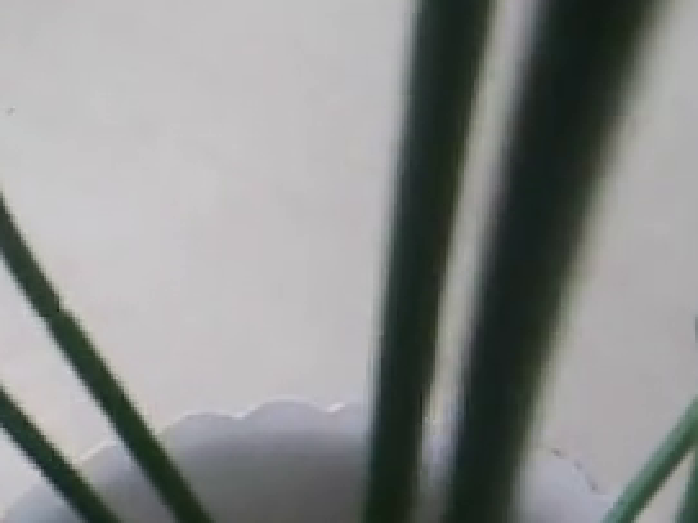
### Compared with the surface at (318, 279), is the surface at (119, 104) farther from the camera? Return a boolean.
True

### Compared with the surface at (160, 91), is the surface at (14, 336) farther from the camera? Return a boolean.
False

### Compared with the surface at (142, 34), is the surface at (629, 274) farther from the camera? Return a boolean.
False

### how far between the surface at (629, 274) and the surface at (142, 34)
18.1 centimeters

